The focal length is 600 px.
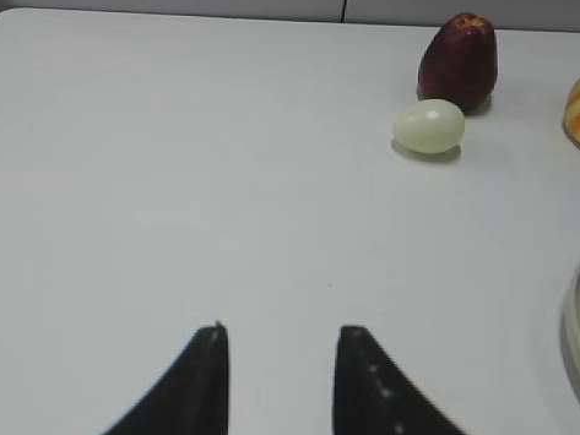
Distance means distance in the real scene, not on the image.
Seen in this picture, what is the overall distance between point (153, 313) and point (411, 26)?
0.45 metres

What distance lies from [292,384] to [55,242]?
0.20 metres

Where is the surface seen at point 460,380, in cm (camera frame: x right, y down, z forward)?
(10.1, 9.7, 36.5)

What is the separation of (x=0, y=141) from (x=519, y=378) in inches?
16.67

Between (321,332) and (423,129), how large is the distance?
197mm

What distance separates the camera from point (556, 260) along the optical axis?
0.44 meters

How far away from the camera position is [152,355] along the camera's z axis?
0.36 metres

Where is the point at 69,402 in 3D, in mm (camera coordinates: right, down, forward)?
(-126, 105, 342)

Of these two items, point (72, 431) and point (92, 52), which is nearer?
point (72, 431)

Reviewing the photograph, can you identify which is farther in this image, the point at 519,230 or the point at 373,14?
the point at 373,14

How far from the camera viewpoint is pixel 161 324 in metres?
0.38

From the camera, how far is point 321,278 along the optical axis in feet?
1.34

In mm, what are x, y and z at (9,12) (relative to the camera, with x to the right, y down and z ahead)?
(-299, -218, 636)

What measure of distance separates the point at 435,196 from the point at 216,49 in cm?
27.7

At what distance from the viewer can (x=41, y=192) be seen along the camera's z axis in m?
0.45

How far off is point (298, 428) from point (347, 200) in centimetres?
18.6

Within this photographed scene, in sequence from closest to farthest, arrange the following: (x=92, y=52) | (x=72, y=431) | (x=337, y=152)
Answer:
1. (x=72, y=431)
2. (x=337, y=152)
3. (x=92, y=52)

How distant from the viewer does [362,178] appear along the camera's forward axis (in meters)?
0.48

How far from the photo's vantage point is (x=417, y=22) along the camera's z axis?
2.208 feet

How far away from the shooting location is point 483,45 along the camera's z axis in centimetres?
50.7

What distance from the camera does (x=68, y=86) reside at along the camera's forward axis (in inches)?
21.56

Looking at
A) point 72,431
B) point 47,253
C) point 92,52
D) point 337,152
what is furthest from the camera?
point 92,52

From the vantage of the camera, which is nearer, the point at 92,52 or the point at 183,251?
the point at 183,251
